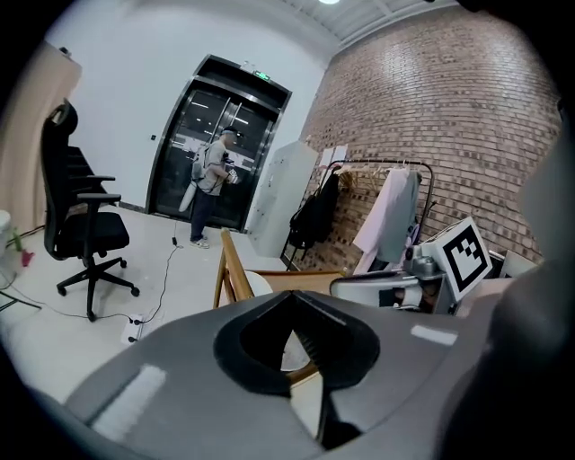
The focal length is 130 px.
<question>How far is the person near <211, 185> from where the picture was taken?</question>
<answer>1.49 m</answer>
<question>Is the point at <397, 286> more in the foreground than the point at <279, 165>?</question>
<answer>yes</answer>
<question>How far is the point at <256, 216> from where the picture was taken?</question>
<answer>2.41 m</answer>
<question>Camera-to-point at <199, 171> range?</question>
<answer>1.38 m</answer>
